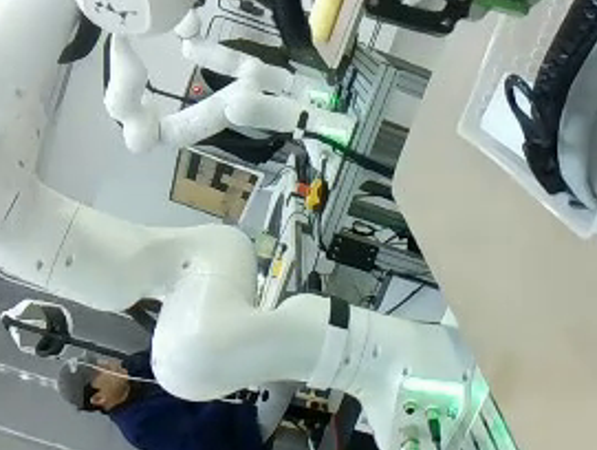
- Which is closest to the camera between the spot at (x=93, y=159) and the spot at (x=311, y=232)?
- the spot at (x=311, y=232)
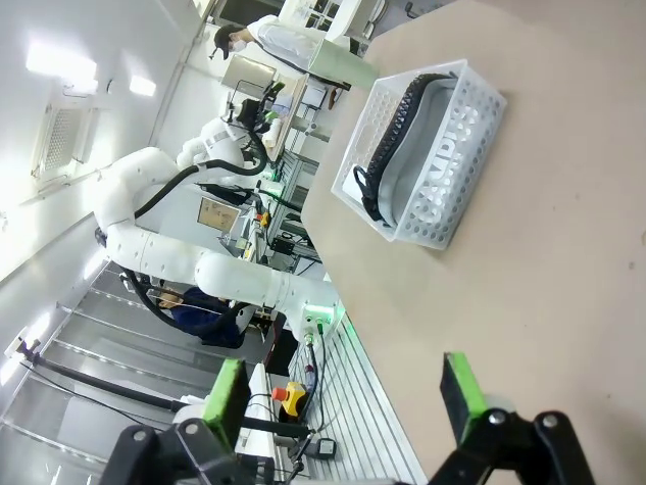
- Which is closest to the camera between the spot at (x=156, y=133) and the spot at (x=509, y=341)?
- the spot at (x=509, y=341)
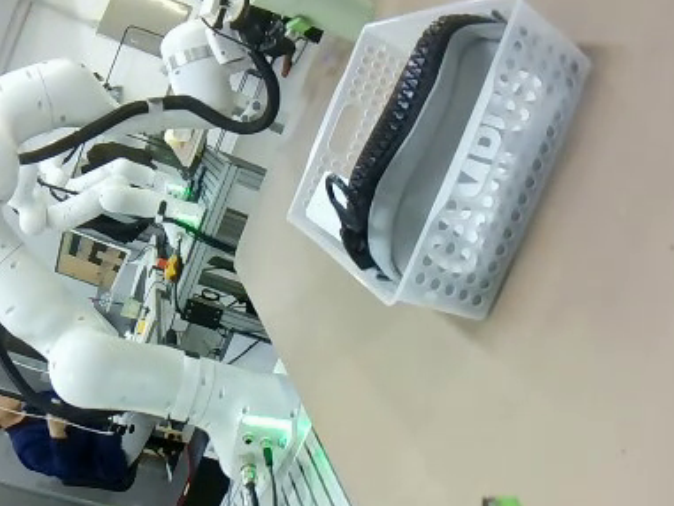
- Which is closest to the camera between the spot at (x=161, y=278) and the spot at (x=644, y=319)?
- the spot at (x=644, y=319)
